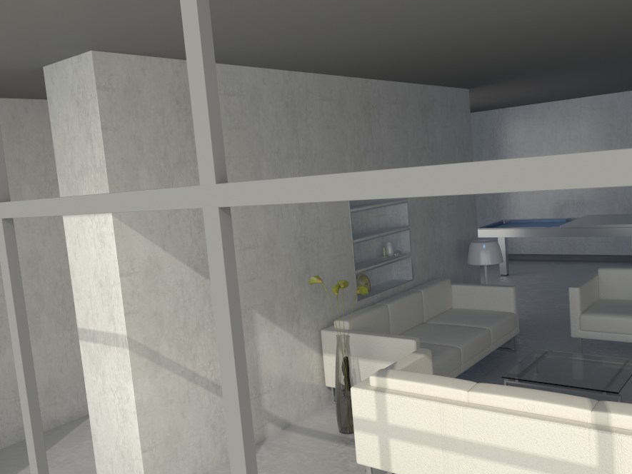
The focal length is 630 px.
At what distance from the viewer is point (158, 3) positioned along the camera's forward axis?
2544 mm

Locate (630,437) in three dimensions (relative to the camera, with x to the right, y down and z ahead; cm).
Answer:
(128, 82, 260)

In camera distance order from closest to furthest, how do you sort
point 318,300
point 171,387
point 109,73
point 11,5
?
point 11,5
point 109,73
point 171,387
point 318,300

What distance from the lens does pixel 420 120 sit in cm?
605

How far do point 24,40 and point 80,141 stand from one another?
0.65 metres

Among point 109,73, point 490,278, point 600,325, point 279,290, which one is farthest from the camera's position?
point 490,278

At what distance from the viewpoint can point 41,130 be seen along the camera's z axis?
15.6 ft

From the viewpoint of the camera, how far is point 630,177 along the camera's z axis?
846mm

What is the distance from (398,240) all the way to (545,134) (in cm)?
519

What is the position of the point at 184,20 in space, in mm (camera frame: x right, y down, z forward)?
(-274, -451, 1316)

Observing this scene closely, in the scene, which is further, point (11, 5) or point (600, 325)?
point (600, 325)

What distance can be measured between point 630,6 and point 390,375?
2.37 metres

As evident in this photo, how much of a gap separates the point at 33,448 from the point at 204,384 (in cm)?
189

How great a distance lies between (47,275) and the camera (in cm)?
479

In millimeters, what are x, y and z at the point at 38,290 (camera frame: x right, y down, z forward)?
(-2090, 401, 4731)

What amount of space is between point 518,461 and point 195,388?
1888 mm

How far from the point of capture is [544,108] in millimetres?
9938

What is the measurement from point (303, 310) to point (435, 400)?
1.65 m

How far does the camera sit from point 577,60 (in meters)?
5.41

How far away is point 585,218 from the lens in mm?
8238

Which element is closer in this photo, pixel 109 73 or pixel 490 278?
pixel 109 73

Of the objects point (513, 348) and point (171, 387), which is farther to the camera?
point (513, 348)

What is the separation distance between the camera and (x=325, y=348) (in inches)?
186
